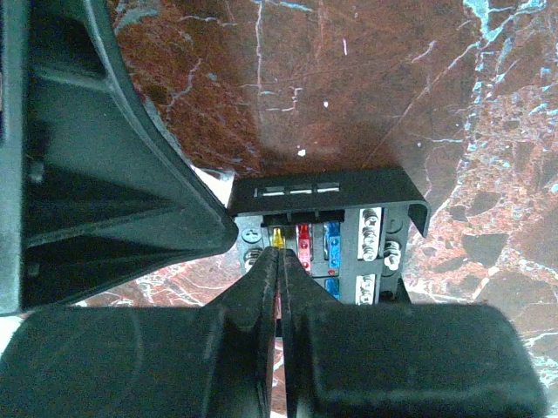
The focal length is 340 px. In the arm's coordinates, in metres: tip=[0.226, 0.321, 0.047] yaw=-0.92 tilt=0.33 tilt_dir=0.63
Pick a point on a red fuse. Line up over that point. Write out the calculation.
Red fuse: pixel (305, 241)
Spot straight below the gripper: (268, 239)
Offset right in the image: about 0.016 m
Offset up in the image: about 0.001 m
Image right, in the arm's axes = (cos(yaw), sin(yaw)) = (cos(-0.92), sin(-0.92)) = (0.606, -0.796)
Image up, in the arm's axes = (-sin(yaw), cos(yaw)) = (0.796, 0.606)
Move = offset right * image right + offset up * image up = 0.016 * (0.606, -0.796) + 0.001 * (0.796, 0.606) = (0.010, -0.012) m
Goal = tip + move = (0.226, 0.321) + (0.010, -0.012) = (0.236, 0.309) m
Length of the move = sqrt(0.010^2 + (-0.012)^2) = 0.016 m
Lined up before moving (within 0.02 m)? 0.016 < 0.02, so yes
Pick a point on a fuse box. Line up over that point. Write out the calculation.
Fuse box: pixel (345, 221)
Spot straight below the gripper: (268, 239)
Offset right in the image: about 0.033 m
Offset up in the image: about 0.011 m
Image right, in the arm's axes = (cos(yaw), sin(yaw)) = (cos(-0.92), sin(-0.92)) = (0.606, -0.796)
Image up, in the arm's axes = (-sin(yaw), cos(yaw)) = (0.796, 0.606)
Move = offset right * image right + offset up * image up = 0.033 * (0.606, -0.796) + 0.011 * (0.796, 0.606) = (0.029, -0.020) m
Goal = tip + move = (0.226, 0.321) + (0.029, -0.020) = (0.255, 0.301) m
Length of the move = sqrt(0.029^2 + (-0.020)^2) = 0.035 m
Lined up before moving (within 0.02 m)? 0.035 >= 0.02, so no
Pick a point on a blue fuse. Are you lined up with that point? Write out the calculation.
Blue fuse: pixel (332, 283)
Spot straight below the gripper: (268, 239)
Offset right in the image: about 0.032 m
Offset up in the image: about -0.028 m
Image right, in the arm's axes = (cos(yaw), sin(yaw)) = (cos(-0.92), sin(-0.92)) = (0.606, -0.796)
Image up, in the arm's axes = (-sin(yaw), cos(yaw)) = (0.796, 0.606)
Move = offset right * image right + offset up * image up = 0.032 * (0.606, -0.796) + (-0.028) * (0.796, 0.606) = (-0.003, -0.042) m
Goal = tip + move = (0.226, 0.321) + (-0.003, -0.042) = (0.223, 0.279) m
Length of the move = sqrt((-0.003)^2 + (-0.042)^2) = 0.042 m
Lined up (within 0.02 m)? 0.042 >= 0.02, so no
